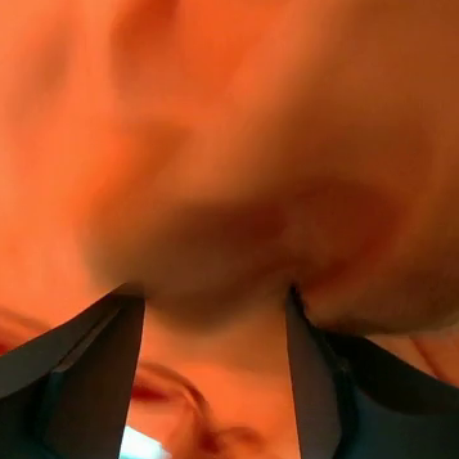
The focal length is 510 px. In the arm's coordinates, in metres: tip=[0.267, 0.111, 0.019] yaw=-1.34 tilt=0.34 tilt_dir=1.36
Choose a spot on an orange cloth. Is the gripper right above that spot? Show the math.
Orange cloth: pixel (401, 82)
Going straight down, the gripper lands at: (213, 300)
Offset right in the picture ≈ 0.039 m
Offset up in the picture ≈ 0.072 m
Picture right, in the arm's axes = (cos(yaw), sin(yaw)) = (cos(-1.34), sin(-1.34)) = (0.229, -0.973)
Picture up, in the arm's axes = (-sin(yaw), cos(yaw)) = (0.973, 0.229)
Move = offset right * picture right + offset up * picture up = 0.039 * (0.229, -0.973) + 0.072 * (0.973, 0.229) = (0.079, -0.021) m
Target = tip + move = (0.267, 0.111) + (0.079, -0.021) = (0.346, 0.090) m
Length of the move = sqrt(0.079^2 + (-0.021)^2) = 0.082 m
Lined up (within 0.02 m)? 0.082 >= 0.02, so no
